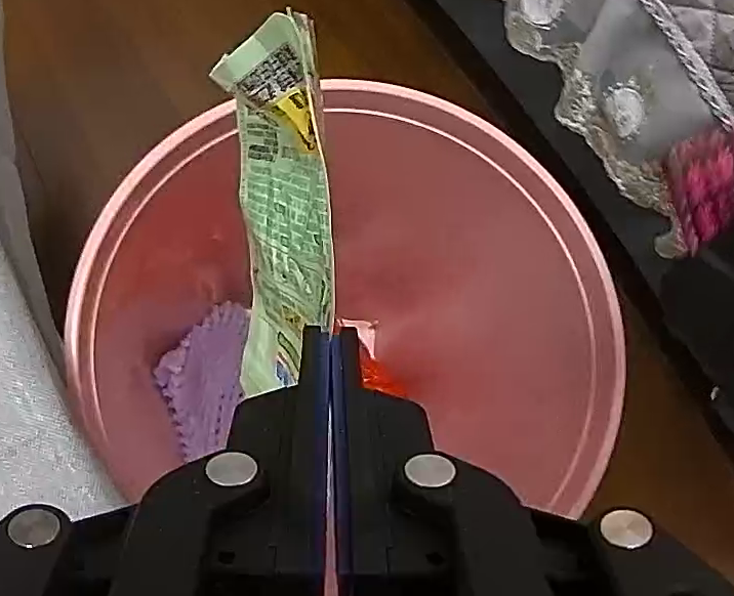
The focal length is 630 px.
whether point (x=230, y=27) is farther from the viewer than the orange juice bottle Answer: Not in the image.
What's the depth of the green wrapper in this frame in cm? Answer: 13.2 centimeters.
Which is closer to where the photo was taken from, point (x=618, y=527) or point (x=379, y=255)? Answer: Point (x=618, y=527).
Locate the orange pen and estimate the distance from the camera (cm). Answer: No orange pen in view.
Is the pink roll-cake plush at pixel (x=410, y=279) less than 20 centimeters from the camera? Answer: Pink roll-cake plush not found.
